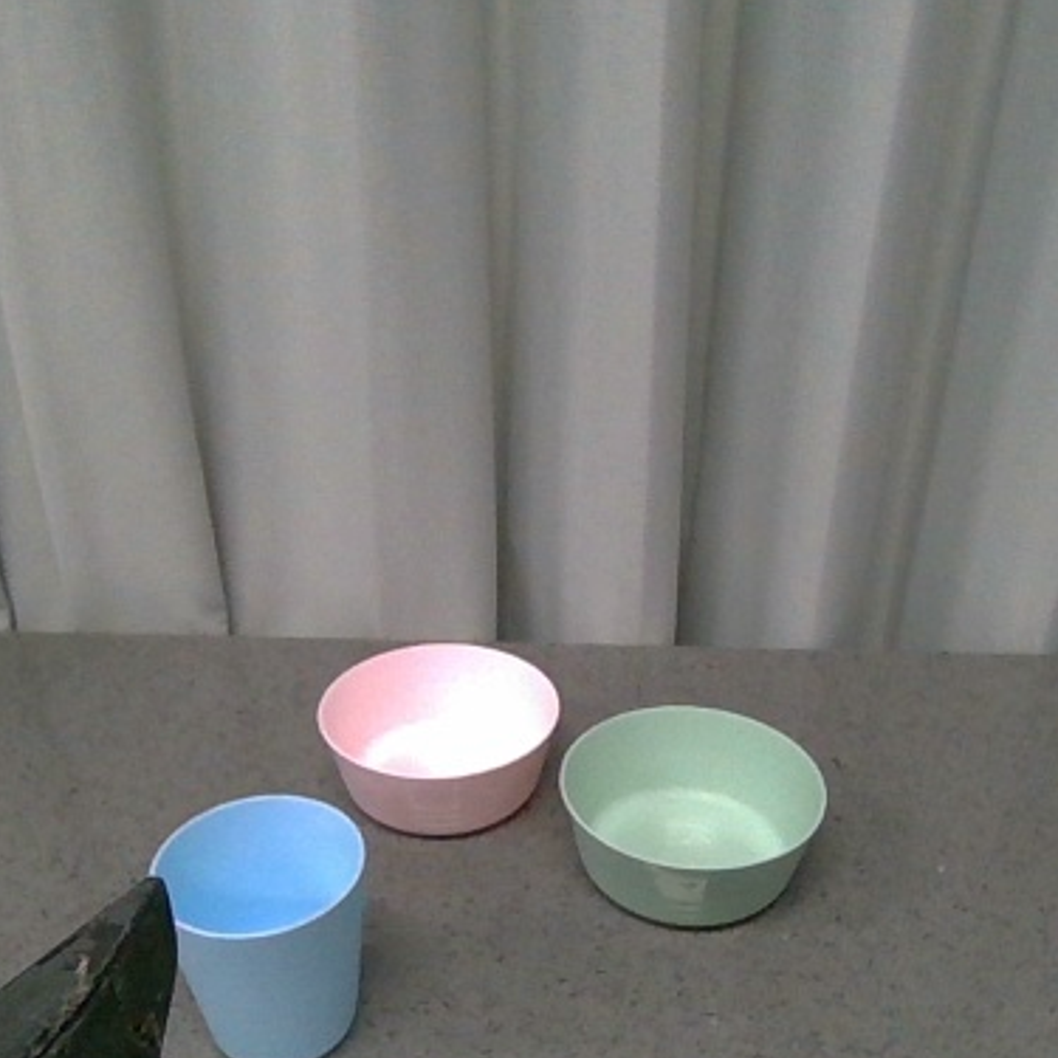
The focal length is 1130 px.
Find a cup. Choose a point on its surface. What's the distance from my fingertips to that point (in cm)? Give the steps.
Where the fingertips would meet: pixel (609, 909), depth ~ 10.0 cm
Cup: pixel (266, 870), depth ~ 44.7 cm
Forward = object depth - fingertip depth = 44.7 - 10.0 = 34.7 cm
Right of the fingertips ~ -10.9 cm
Down from the fingertips ~ 6.3 cm
Distance = sqrt(forward**2 + right**2 + down**2) = sqrt(34.7**2 + (-10.9)**2 + 6.3**2) = 36.9 cm
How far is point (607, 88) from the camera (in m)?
0.549
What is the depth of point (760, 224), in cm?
61.2
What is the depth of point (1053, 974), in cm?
46.6
